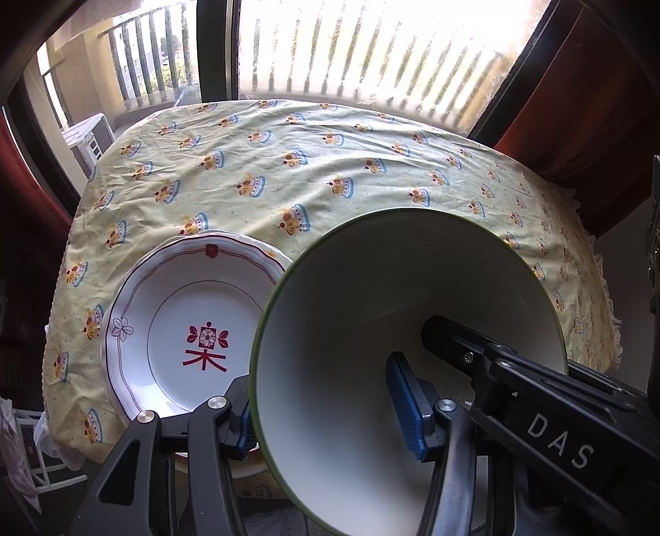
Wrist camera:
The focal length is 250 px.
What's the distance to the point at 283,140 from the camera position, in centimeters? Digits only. 33.2
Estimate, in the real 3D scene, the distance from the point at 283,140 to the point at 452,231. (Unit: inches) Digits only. 13.0
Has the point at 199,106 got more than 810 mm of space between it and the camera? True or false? False
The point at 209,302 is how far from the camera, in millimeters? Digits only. 199
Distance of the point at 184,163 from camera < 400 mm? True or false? True
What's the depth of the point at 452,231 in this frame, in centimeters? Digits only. 10.0
